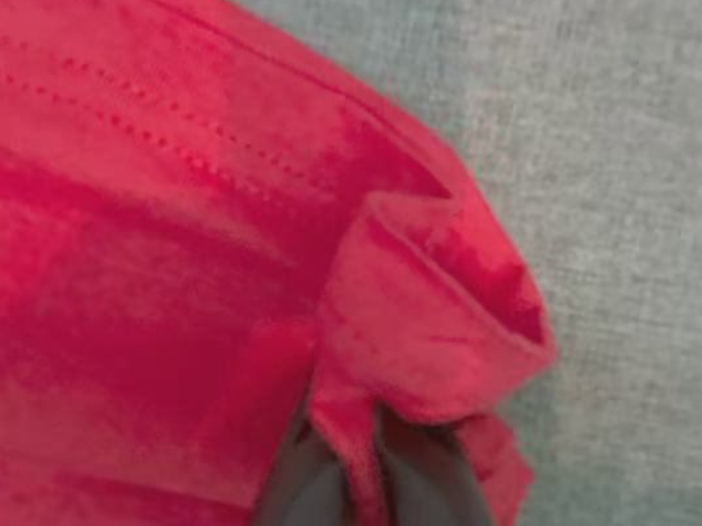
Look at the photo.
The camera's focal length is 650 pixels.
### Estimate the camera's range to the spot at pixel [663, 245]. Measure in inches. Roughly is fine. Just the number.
3

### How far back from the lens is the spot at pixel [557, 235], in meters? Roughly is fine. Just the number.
0.08

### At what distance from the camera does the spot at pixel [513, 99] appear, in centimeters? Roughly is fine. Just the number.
8

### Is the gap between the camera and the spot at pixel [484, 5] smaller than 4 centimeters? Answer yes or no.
No

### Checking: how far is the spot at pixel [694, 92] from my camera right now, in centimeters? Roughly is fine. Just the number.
8

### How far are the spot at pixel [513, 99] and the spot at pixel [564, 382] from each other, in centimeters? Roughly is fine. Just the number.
4

